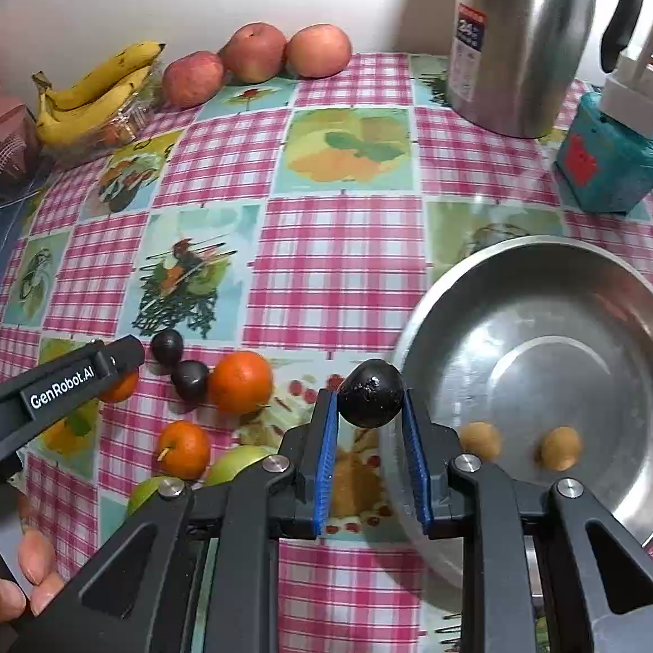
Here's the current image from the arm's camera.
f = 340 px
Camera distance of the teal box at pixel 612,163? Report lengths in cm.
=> 18.7 centimetres.
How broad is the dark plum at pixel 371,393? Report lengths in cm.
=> 2.6 centimetres.
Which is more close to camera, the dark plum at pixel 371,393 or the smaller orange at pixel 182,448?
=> The dark plum.
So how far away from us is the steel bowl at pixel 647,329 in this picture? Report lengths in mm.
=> 189 millimetres.
